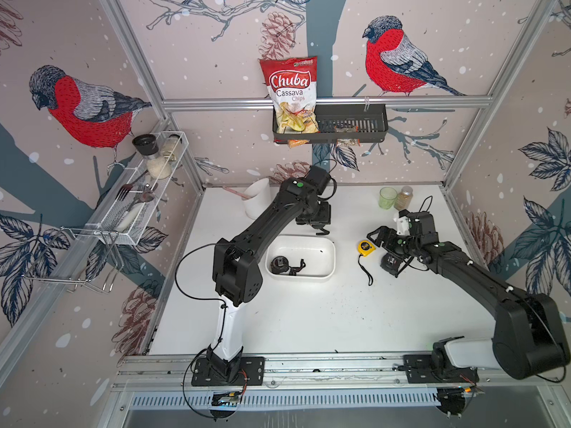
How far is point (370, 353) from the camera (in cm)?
78.3
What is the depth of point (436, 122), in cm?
106.2
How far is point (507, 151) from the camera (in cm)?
88.1
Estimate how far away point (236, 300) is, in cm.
54.4
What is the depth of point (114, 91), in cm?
75.4
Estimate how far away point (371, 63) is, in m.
0.89
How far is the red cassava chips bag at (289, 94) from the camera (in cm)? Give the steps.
Endpoints: (289, 55), (289, 133)
True size: about 24.4 cm
Apparent size = 133 - 55 = 78 px
Focal length: about 260 px
Depth = focal length * true size / apparent size = 260 * 24.4 / 78 = 81.3 cm
